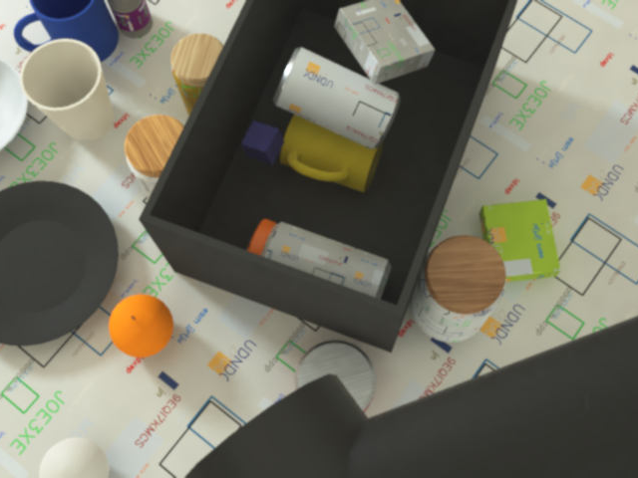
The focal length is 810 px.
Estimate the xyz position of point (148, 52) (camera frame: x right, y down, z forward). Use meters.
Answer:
(-0.213, -0.233, 1.014)

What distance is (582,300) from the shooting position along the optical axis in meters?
0.895

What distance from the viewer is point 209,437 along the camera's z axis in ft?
2.816

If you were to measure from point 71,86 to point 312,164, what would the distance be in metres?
0.311

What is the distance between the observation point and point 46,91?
940 millimetres

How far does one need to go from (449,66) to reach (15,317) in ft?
1.917

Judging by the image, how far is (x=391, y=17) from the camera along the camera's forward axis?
33.80 inches

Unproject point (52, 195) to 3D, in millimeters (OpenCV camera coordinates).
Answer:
(-306, -50, 936)

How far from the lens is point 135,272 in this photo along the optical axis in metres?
0.920

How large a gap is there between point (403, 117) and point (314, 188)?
0.140 metres

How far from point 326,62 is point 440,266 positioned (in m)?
0.245

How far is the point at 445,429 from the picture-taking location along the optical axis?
0.278m

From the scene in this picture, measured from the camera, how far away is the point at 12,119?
3.216 ft

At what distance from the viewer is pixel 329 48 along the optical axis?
3.298 feet

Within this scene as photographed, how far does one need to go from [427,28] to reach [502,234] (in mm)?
265

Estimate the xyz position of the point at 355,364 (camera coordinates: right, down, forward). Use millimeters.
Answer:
(38, 131, 844)

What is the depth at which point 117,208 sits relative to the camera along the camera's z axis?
94.6 centimetres

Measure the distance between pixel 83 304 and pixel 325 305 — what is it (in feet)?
0.934
